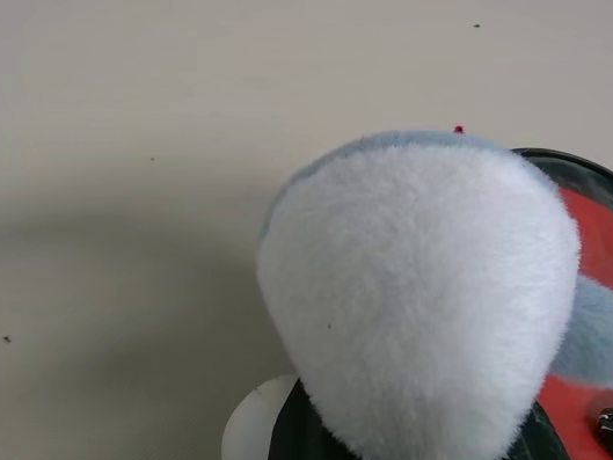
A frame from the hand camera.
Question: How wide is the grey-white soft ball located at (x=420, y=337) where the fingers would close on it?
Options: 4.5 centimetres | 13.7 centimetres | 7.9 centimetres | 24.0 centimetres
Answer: 4.5 centimetres

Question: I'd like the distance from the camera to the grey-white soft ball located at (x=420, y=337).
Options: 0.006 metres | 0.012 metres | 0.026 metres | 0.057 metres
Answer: 0.057 metres

